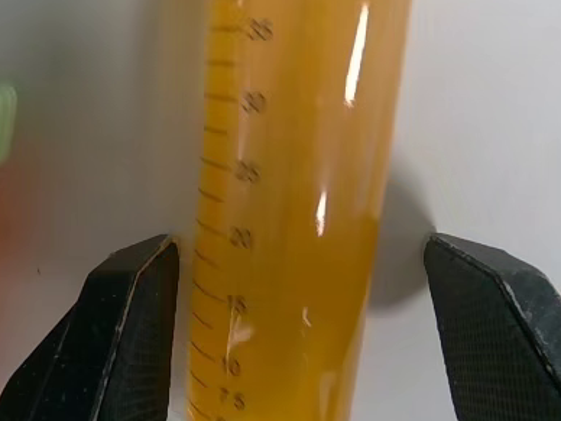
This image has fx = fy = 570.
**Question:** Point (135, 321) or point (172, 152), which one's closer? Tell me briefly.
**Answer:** Looking at point (172, 152) and point (135, 321), the camera sits closer to point (135, 321).

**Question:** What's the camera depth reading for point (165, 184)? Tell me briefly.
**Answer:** The estimated depth of point (165, 184) from the camera is 3.9 in.

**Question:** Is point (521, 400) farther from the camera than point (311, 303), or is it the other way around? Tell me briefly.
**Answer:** Ranking point (521, 400) and point (311, 303) by depth, the farther comes out as point (311, 303).

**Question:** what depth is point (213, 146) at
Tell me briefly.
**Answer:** In this image, the depth of point (213, 146) is roughly 3.5 in.

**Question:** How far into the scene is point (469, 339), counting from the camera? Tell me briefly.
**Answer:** The estimated depth of point (469, 339) from the camera is 3.5 in.

